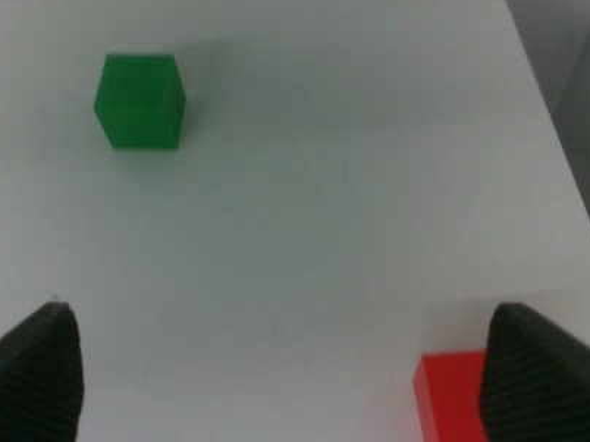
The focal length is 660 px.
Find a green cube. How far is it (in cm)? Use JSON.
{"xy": [140, 100], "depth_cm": 46.5}
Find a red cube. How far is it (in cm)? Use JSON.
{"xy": [455, 394], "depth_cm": 33.4}
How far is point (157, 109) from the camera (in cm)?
46.2
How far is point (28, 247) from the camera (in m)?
0.47
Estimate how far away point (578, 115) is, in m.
0.76
